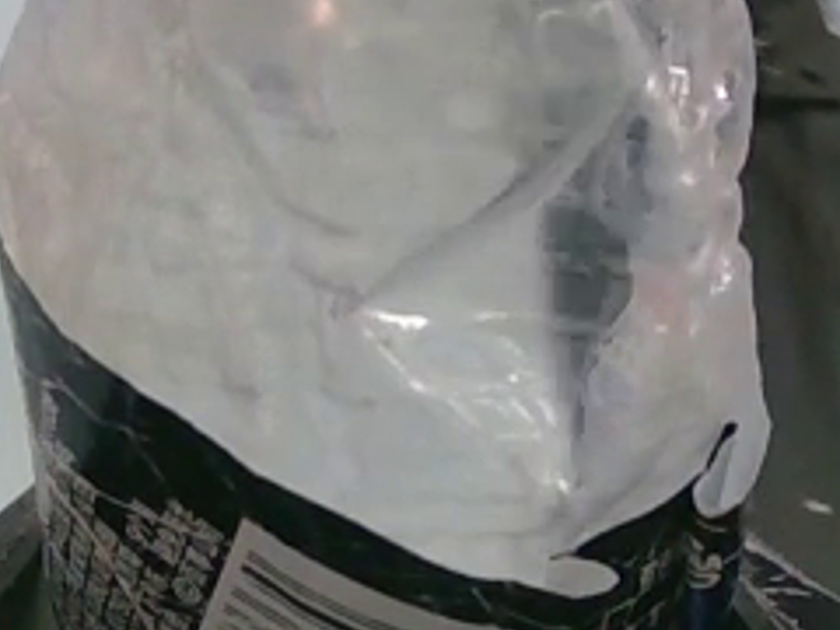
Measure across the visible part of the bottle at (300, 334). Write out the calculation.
Physical size ≈ 5.0 cm
Endpoints: (17, 348), (751, 314)
Size in the image = √((751 - 17)² + (348 - 314)²) = 735 px
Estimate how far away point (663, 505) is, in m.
0.092
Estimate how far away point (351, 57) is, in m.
0.083
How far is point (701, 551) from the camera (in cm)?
10.0
